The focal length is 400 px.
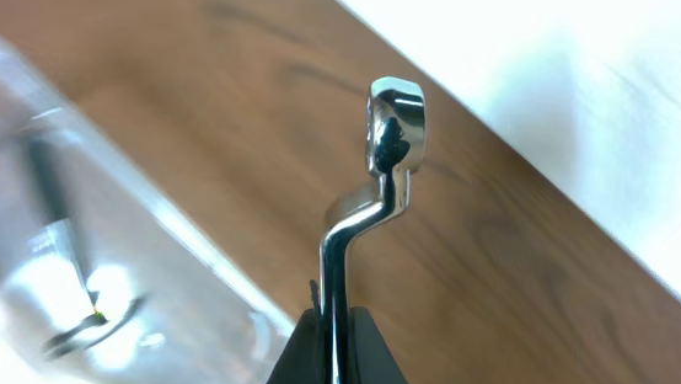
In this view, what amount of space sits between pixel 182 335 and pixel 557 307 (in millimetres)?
358

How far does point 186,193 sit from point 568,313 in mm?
389

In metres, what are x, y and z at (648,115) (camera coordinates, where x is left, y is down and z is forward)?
(-0.213, -0.053, 0.279)

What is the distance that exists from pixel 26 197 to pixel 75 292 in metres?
0.09

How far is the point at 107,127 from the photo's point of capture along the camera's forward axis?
35.3cm

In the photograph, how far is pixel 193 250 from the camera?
0.35 metres

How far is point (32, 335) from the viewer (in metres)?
0.31

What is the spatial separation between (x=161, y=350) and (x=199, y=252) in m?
0.09

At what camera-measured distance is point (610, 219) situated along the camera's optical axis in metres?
0.40

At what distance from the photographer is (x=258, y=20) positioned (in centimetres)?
39.9

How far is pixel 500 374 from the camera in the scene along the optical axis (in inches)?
14.87

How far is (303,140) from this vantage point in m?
0.38

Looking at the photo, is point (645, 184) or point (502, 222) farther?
point (502, 222)

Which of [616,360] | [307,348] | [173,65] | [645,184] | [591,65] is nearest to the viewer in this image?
[307,348]

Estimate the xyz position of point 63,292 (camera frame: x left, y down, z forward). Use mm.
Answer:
(230, 83, 322)

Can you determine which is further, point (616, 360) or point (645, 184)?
point (616, 360)

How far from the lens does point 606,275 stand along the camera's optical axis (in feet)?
1.37

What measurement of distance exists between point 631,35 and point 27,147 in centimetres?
46.1

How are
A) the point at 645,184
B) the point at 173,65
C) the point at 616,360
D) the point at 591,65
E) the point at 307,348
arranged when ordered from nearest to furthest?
the point at 307,348 < the point at 591,65 < the point at 645,184 < the point at 173,65 < the point at 616,360

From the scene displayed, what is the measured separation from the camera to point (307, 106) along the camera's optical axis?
15.43 inches

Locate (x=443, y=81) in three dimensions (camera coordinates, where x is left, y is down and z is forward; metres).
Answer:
(-0.103, -0.111, 0.405)

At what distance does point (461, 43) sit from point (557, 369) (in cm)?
32.1

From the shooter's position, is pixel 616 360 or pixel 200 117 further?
pixel 616 360
